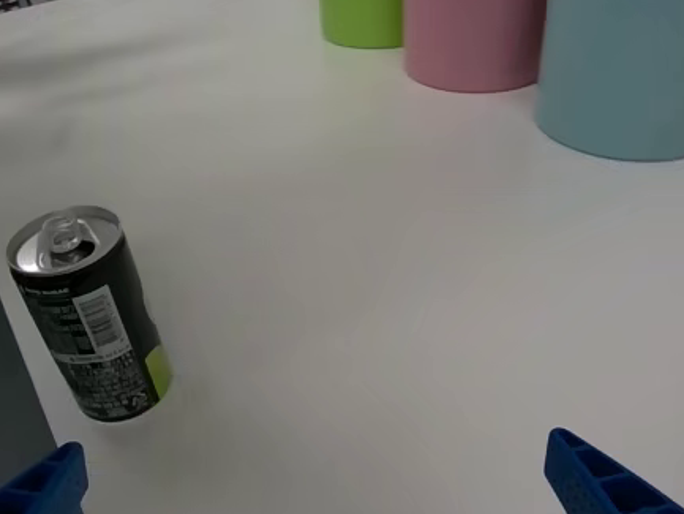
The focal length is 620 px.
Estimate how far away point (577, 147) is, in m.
0.503
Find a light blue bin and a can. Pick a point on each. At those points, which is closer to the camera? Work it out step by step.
Light blue bin: at (620, 49), depth ≈ 44.1 cm
Can: at (82, 285), depth ≈ 26.9 cm
Compare the depths: 26.9 < 44.1
Answer: can
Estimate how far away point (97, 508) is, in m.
0.287
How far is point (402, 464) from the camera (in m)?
0.292
